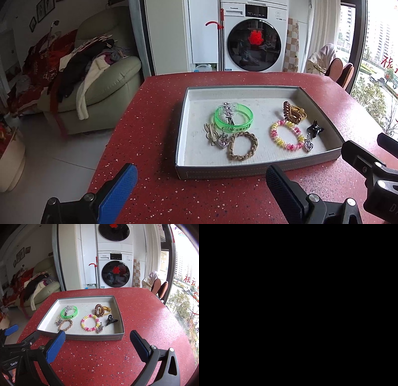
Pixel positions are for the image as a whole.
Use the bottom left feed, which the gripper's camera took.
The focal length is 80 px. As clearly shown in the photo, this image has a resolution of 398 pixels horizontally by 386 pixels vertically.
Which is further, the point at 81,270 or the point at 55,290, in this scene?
the point at 81,270

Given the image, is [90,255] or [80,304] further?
[90,255]

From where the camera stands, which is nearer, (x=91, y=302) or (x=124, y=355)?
(x=124, y=355)

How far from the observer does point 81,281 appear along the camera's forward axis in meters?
1.086

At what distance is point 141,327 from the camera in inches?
9.09

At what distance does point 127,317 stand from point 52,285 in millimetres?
1066

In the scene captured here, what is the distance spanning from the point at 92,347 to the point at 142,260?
1.637 m

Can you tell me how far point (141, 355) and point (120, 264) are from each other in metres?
1.315

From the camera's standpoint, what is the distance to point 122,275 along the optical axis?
1181mm

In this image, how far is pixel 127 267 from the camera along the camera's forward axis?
42.65 inches

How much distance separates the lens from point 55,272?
116.9 centimetres

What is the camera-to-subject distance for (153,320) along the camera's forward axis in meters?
0.247

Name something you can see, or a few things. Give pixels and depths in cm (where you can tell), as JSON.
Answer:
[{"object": "pink-yellow coil bracelet", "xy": [90, 322]}, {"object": "braided tan bracelet", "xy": [65, 324]}, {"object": "green bangle", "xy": [69, 312]}, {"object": "window", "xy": [186, 286]}, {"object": "brown coil tie", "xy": [99, 310]}, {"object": "grey tray", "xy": [94, 338], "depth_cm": 19.6}]

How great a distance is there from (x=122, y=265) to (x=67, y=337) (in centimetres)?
129.0

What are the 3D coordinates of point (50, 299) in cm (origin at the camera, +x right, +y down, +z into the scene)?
(-31.6, -6.3, 45.0)

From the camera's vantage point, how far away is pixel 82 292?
483 millimetres

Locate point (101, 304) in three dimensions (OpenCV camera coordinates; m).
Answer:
(0.019, -0.021, 0.354)

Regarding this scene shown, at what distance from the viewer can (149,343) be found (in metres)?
0.179
